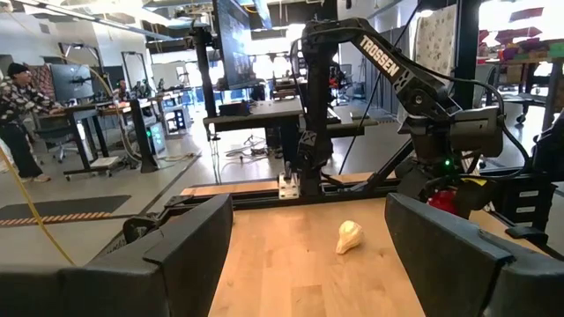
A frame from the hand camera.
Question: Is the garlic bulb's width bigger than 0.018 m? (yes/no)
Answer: Yes

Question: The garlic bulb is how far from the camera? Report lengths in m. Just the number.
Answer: 0.513

